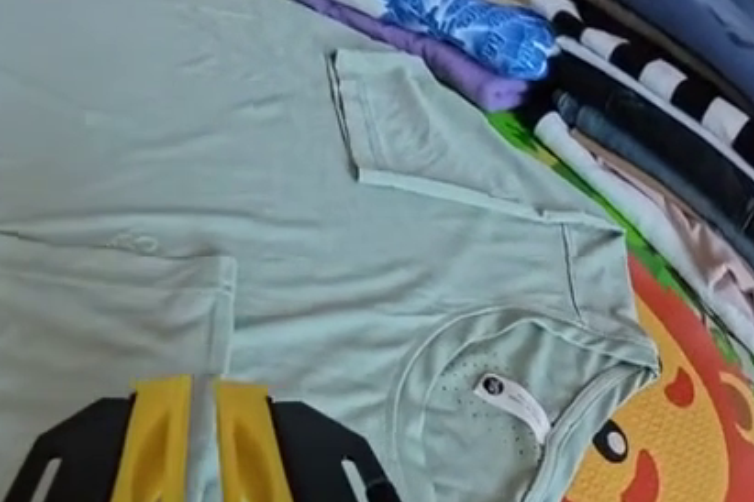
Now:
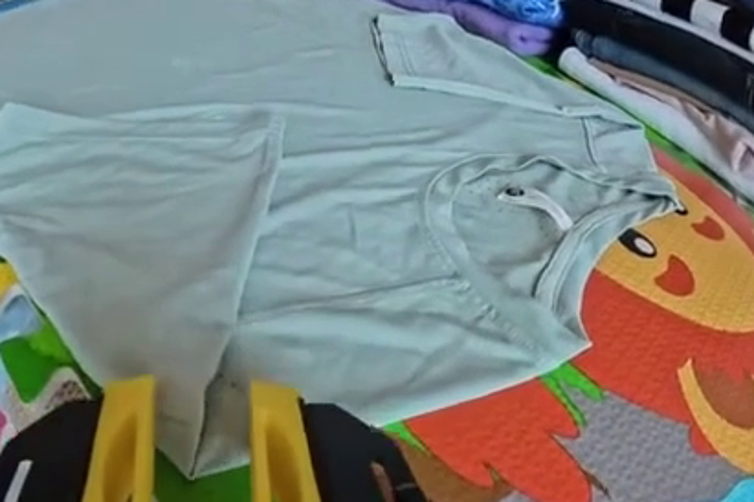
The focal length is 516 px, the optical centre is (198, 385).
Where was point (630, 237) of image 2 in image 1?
[604, 433]
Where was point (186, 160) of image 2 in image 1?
[105, 328]
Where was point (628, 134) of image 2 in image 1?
[609, 248]
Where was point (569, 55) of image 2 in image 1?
[549, 122]
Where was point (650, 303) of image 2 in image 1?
out of view
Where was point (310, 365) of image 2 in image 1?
out of view
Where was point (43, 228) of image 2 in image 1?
out of view
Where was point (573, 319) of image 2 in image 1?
out of view
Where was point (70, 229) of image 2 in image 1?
out of view
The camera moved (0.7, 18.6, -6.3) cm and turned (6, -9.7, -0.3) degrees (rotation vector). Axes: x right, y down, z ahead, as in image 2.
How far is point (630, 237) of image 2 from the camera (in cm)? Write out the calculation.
Same point in image 1: (604, 433)
Lens distortion: too large to triangulate
Estimated depth: about 32.0 cm
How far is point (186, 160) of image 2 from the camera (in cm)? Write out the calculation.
Same point in image 1: (105, 328)
Lens distortion: too large to triangulate
Estimated depth: about 41.0 cm
